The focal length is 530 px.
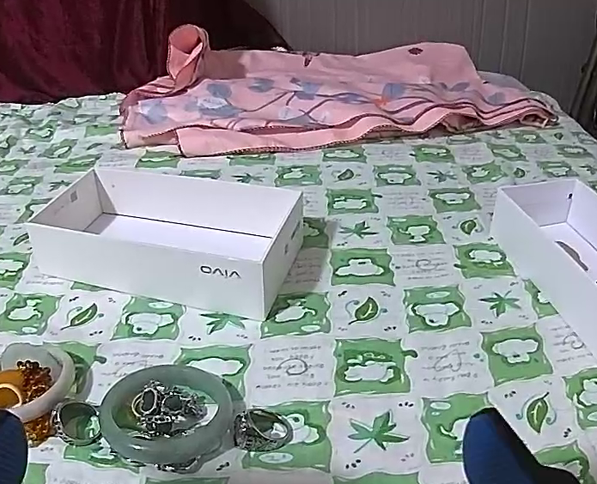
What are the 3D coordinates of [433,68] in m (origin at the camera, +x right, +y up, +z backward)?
(0.217, 0.275, -0.787)

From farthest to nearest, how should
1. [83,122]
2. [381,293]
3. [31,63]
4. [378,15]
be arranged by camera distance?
1. [378,15]
2. [31,63]
3. [83,122]
4. [381,293]

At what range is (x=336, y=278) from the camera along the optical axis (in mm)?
371

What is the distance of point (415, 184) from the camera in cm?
49.0

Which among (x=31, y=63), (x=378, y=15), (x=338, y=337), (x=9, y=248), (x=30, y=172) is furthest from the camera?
(x=378, y=15)

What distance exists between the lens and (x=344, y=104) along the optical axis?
59.1cm

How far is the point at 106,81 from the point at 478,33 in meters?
0.639

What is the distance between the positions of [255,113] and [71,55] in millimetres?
321

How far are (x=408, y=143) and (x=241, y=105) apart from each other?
20.3 centimetres

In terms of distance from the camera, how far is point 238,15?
32.80 inches

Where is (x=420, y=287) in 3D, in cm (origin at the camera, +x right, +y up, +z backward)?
(8.5, -3.1, -36.1)

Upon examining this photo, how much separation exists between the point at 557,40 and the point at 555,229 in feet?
2.043

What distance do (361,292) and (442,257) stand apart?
78 mm

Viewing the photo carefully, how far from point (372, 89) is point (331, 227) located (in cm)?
33.3

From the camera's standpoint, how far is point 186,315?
340mm

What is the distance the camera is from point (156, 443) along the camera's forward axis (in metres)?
0.234

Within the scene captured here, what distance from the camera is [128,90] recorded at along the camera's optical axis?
703 mm

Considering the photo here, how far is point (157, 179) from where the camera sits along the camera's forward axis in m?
0.415

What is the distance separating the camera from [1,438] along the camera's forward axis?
0.088 metres

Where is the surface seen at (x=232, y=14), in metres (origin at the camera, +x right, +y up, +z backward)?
(-0.104, 0.384, -0.826)

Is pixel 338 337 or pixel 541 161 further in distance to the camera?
pixel 541 161

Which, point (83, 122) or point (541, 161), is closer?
point (541, 161)

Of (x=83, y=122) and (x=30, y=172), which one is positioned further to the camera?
(x=83, y=122)
